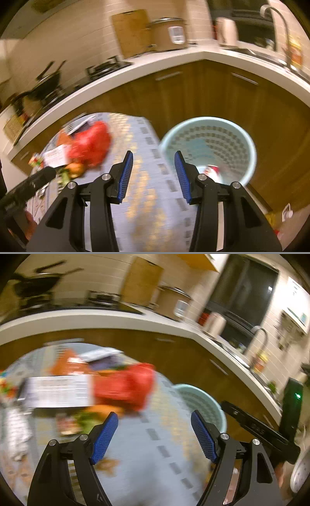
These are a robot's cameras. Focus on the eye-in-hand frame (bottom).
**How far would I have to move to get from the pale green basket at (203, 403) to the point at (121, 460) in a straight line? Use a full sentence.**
The straight-line distance between the pale green basket at (203, 403) and the point at (121, 460) is 47.1 centimetres.

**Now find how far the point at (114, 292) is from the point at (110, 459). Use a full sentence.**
The distance separating the point at (110, 459) and the point at (114, 292) is roughly 104.8 centimetres.

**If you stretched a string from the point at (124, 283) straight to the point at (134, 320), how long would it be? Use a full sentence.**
The distance separating the point at (124, 283) and the point at (134, 320) is roughly 62.9 centimetres.

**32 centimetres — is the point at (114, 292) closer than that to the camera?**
Nope

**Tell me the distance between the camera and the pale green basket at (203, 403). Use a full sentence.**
The depth of the pale green basket at (203, 403) is 53.2 centimetres.

